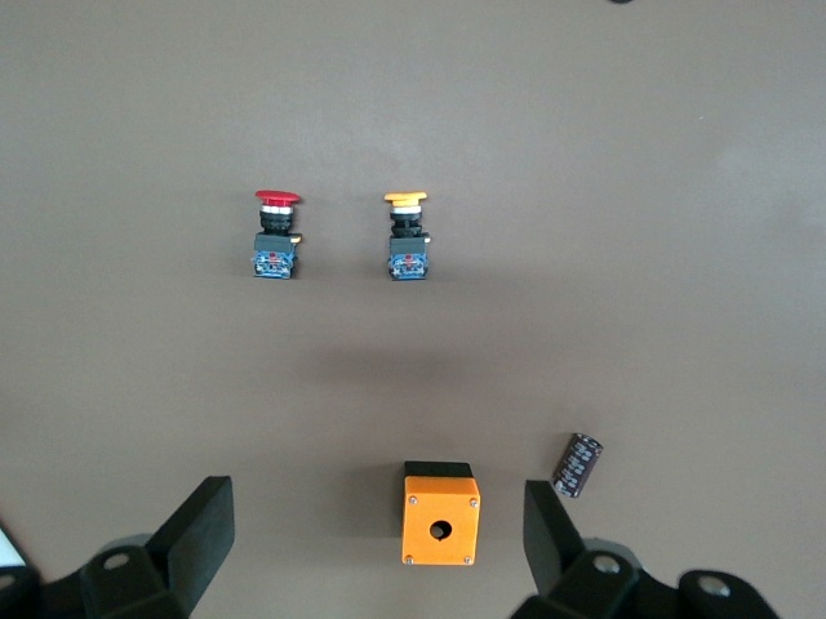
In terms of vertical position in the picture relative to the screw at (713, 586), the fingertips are further up.
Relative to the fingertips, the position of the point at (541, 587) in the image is lower.
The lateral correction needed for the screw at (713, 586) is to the right.
